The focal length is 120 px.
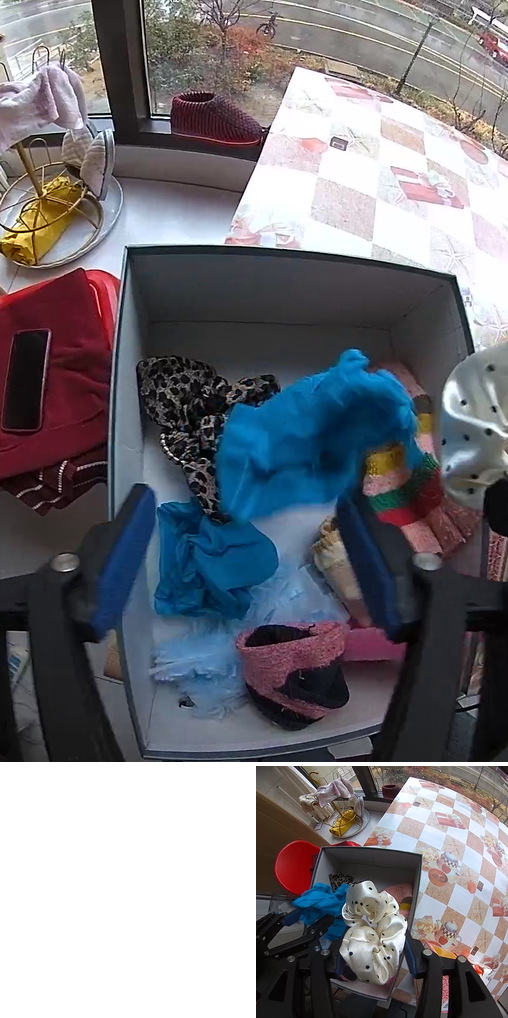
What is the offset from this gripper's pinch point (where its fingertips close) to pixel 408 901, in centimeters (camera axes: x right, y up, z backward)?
(5.6, 2.6, -10.1)

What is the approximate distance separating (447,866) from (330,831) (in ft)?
3.45

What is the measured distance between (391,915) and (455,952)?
0.865 ft

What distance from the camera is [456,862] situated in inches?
10.39

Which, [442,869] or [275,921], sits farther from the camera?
[442,869]

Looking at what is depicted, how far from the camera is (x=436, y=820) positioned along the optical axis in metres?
0.28

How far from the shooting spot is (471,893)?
248mm

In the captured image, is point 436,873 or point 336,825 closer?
point 436,873

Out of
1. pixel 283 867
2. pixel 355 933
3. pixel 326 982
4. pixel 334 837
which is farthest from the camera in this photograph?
pixel 334 837

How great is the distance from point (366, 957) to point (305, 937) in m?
0.07

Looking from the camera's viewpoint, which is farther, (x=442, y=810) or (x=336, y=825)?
(x=336, y=825)

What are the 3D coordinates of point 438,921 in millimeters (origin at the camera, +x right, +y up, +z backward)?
(135, -69, -257)

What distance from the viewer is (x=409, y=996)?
9.05 inches

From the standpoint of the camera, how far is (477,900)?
24.2cm

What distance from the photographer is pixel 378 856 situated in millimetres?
230

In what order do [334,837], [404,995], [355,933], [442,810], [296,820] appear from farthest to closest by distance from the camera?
[334,837] → [296,820] → [442,810] → [404,995] → [355,933]

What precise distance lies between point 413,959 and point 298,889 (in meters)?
0.63

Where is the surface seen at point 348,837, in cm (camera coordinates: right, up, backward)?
(-29.1, 48.8, -96.3)

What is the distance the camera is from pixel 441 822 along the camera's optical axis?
0.28 meters

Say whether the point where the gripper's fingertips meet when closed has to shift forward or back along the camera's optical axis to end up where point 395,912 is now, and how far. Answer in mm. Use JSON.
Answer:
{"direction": "back", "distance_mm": 19}

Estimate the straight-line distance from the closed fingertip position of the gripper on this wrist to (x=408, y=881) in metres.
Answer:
0.18

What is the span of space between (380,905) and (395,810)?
0.34 metres

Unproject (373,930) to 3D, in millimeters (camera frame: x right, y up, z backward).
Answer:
(-7, -30, -91)

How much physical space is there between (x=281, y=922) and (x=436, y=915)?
30.6 cm

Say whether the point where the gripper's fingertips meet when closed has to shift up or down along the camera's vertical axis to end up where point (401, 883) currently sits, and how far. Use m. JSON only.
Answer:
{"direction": "up", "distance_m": 0.063}

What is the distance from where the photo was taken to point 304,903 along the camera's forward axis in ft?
0.42

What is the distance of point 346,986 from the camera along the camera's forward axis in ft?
0.59
